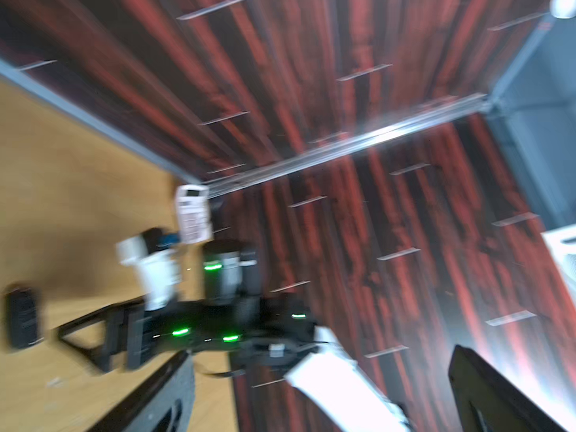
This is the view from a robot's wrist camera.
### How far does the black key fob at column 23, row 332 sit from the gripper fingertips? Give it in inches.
16.7 in.

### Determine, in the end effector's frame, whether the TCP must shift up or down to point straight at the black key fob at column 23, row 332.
Down.

